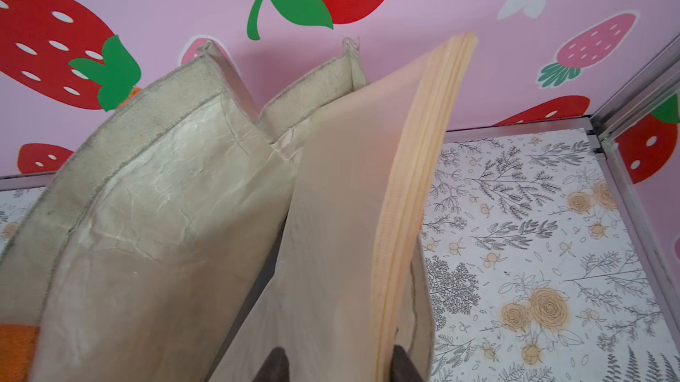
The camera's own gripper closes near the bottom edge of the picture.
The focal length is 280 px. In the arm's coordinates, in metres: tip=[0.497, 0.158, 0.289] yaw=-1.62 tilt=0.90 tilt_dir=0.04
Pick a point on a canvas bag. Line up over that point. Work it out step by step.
Canvas bag: pixel (134, 257)
Going straight down, the gripper lands at: (359, 350)
Gap right in the image ≈ -0.196 m
Gap up in the image ≈ 0.070 m
Image right, in the arm's axes = (cos(yaw), sin(yaw)) = (cos(-1.62), sin(-1.62)) = (-0.049, -0.999)
Image up, in the arm's axes = (-sin(yaw), cos(yaw)) = (0.999, -0.049)
Move = gap right * image right + gap up * image up = -0.196 * (-0.049, -0.999) + 0.070 * (0.999, -0.049) = (0.080, 0.192) m
Goal = tip + move = (0.497, 0.158) + (0.080, 0.192) = (0.577, 0.350) m
Distance to move = sqrt(0.080^2 + 0.192^2) = 0.208 m
Lined up already (within 0.02 m)? 0.208 >= 0.02, so no
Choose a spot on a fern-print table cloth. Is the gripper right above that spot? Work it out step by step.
Fern-print table cloth: pixel (561, 378)
Going straight down, the gripper lands at: (359, 350)
Gap right in the image ≈ 0.223 m
Gap up in the image ≈ -0.022 m
Image right, in the arm's axes = (cos(yaw), sin(yaw)) = (cos(-1.62), sin(-1.62)) = (-0.049, -0.999)
Image up, in the arm's axes = (-sin(yaw), cos(yaw)) = (0.999, -0.049)
Move = gap right * image right + gap up * image up = 0.223 * (-0.049, -0.999) + (-0.022) * (0.999, -0.049) = (-0.033, -0.222) m
Goal = tip + move = (0.497, 0.158) + (-0.033, -0.222) = (0.464, -0.064) m
Distance to move = sqrt((-0.033)^2 + (-0.222)^2) = 0.224 m
Lined up (within 0.02 m)? 0.224 >= 0.02, so no
